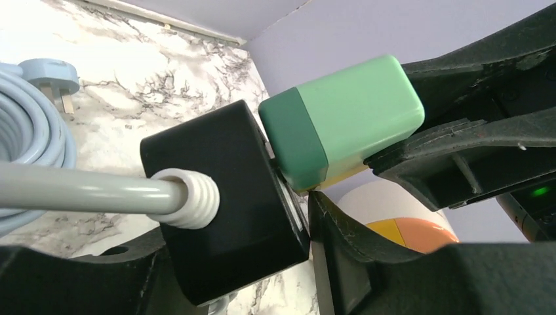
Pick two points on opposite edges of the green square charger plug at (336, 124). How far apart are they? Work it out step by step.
Real size ≈ 4.6 cm
Edges: (274, 152), (415, 91)
Size in the image = √((415 − 274)² + (152 − 91)²) = 154 px
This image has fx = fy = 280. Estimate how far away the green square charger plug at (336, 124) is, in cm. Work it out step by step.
Depth = focal length × real size ÷ size in the image = 280 × 4.6 ÷ 154 = 8.4 cm
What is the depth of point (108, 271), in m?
0.05
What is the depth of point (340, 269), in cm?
7.7
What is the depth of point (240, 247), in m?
0.07
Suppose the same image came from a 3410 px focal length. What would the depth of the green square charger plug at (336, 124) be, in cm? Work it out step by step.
Depth = focal length × real size ÷ size in the image = 3410 × 4.6 ÷ 154 = 101.9 cm
